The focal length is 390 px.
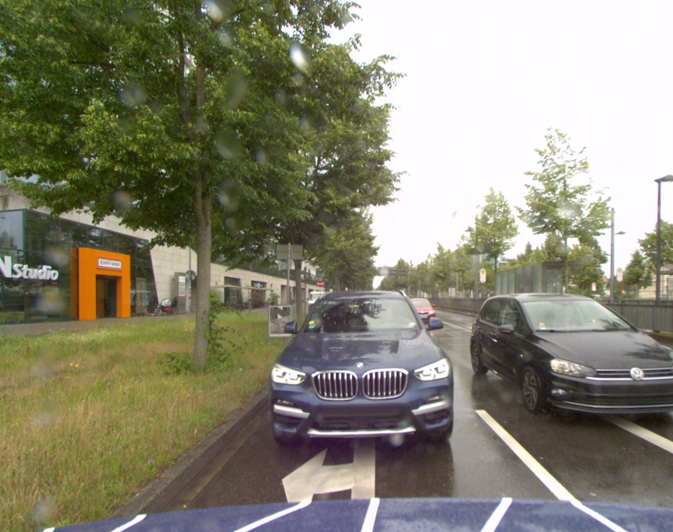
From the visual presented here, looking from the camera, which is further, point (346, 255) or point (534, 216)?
point (346, 255)

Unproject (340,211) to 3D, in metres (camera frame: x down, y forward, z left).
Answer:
(-1.93, 14.56, -0.26)

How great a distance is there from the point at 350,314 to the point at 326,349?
862mm

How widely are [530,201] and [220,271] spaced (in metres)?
33.6

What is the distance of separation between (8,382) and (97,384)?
1334 mm

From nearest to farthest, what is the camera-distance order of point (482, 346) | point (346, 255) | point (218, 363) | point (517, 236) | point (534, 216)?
point (482, 346), point (218, 363), point (534, 216), point (517, 236), point (346, 255)

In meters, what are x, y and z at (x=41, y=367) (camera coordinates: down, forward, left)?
(1.95, 7.87, 5.51)

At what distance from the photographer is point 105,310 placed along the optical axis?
85.9 ft

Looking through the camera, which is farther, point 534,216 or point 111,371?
point 534,216

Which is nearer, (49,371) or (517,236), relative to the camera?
(49,371)

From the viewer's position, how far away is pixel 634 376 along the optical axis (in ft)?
15.2

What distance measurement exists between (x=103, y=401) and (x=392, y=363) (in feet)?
14.2

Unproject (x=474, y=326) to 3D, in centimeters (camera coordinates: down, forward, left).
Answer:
(125, 779, -292)

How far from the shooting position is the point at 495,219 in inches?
968

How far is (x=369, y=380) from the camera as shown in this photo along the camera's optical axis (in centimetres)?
336

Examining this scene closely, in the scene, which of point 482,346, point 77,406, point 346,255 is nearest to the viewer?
point 77,406

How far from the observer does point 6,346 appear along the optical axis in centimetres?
1103

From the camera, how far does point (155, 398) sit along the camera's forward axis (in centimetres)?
550

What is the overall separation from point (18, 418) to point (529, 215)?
56.6 ft

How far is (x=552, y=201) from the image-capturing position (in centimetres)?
1574

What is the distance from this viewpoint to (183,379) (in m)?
6.91

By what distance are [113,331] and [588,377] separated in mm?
14188

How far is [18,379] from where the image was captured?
706 centimetres
